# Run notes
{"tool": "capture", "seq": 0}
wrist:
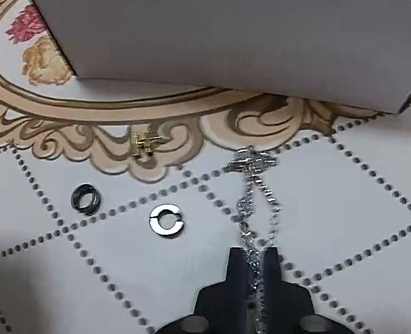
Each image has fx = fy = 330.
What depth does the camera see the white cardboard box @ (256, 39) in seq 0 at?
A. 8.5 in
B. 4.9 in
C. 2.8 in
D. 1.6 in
B.

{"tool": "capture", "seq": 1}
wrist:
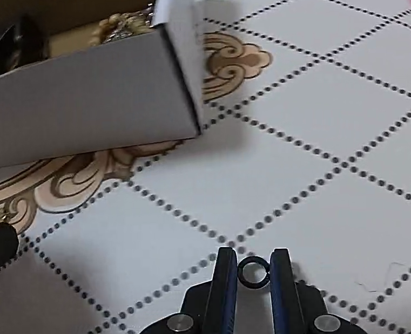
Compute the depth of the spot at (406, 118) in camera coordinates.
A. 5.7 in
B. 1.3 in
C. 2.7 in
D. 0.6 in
A.

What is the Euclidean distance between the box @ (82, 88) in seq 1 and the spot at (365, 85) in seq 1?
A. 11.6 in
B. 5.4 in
B.

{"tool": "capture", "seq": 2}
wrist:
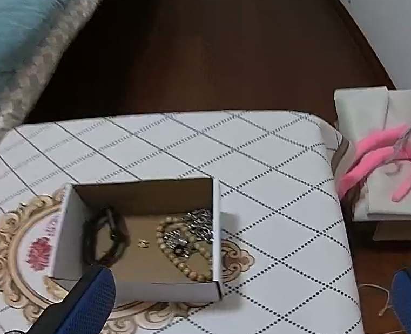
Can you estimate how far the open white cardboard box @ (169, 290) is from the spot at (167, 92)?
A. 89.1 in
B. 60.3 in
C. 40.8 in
C.

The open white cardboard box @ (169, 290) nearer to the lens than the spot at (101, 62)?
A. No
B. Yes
B.

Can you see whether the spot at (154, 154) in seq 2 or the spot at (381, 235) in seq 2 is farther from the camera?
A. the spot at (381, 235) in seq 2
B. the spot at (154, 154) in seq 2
A.

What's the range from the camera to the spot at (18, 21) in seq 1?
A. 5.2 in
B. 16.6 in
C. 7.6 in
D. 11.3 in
C.

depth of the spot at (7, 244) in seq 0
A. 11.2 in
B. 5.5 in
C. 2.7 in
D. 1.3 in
B.

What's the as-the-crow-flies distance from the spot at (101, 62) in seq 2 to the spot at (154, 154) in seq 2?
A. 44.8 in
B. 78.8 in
A.

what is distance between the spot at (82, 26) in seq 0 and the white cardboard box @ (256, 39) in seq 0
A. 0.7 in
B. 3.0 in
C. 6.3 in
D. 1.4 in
B.

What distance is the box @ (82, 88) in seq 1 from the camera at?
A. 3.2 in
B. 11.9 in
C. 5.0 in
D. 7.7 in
C.

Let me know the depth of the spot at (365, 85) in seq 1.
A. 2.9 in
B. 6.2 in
B.

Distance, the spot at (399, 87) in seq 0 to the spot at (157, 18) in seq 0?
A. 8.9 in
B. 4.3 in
B.

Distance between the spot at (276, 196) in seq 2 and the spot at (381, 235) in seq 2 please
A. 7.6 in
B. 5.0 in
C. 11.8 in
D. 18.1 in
D.

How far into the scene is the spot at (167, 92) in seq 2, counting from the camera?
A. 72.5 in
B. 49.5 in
B.

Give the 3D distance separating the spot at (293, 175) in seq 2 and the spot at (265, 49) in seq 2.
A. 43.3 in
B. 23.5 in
A.

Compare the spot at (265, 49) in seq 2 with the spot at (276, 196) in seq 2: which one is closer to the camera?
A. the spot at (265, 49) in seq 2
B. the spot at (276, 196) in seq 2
B.

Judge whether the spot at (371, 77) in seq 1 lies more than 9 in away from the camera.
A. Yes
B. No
B.

